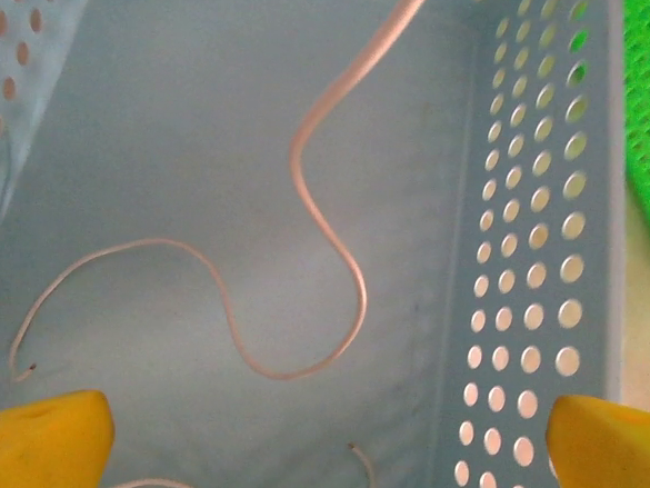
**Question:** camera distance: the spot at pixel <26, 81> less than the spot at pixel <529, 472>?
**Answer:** Nope.

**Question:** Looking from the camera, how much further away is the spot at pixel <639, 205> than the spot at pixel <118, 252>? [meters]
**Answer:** Looks like 0.076 metres.

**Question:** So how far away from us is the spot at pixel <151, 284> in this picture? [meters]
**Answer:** It's roughly 0.171 metres from the lens.

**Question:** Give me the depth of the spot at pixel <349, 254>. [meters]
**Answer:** I'd say 0.192 metres.

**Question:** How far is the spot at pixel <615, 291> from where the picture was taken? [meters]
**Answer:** Roughly 0.129 metres.

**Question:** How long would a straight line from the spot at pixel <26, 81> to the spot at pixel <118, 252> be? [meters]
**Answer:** roughly 0.069 metres

